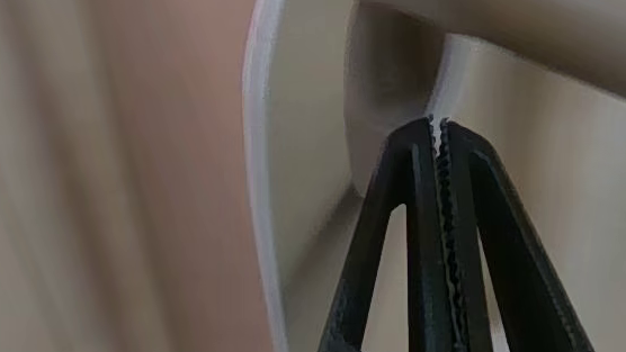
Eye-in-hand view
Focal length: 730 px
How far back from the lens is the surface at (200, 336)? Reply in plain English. The surface at (200, 336) sits 758mm from the camera.
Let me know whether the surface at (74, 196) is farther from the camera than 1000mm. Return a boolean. False
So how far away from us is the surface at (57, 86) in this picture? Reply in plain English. The estimated depth of the surface at (57, 86) from the camera is 585mm.
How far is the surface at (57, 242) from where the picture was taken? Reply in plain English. The camera's distance to the surface at (57, 242) comes out to 609mm.
